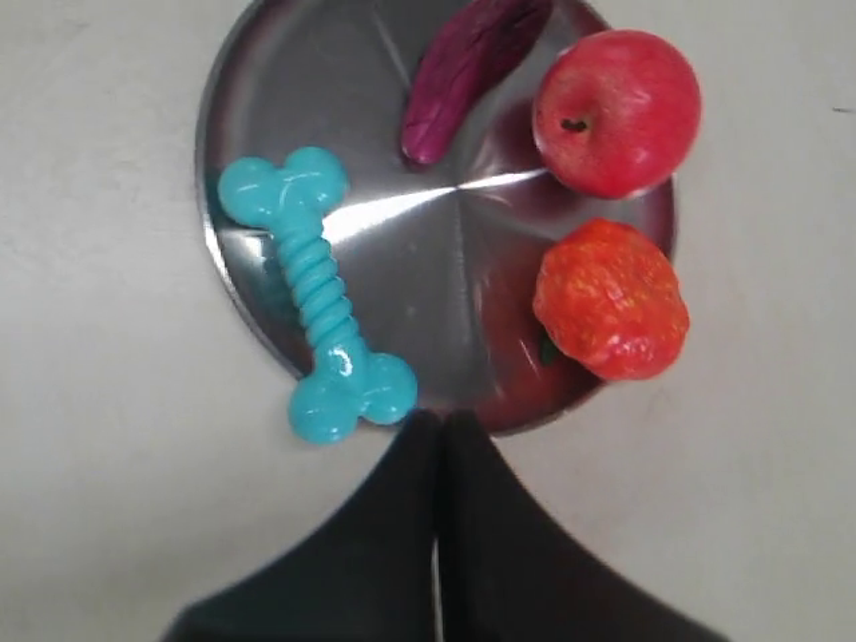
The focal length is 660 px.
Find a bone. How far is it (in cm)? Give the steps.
Pixel: (316, 296)
Edges: (278, 166), (359, 419)
Size in the image = sqrt((359 - 278)**2 + (419 - 166)**2) = 266 px
True size ~ 12.0 cm
Depth = focal length * true size / size in the image = 660 * 12.0 / 266 = 29.8 cm
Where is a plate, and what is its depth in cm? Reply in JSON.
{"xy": [442, 268], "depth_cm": 35.0}
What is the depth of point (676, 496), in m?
0.384
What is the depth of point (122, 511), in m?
0.294
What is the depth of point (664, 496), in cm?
38.1
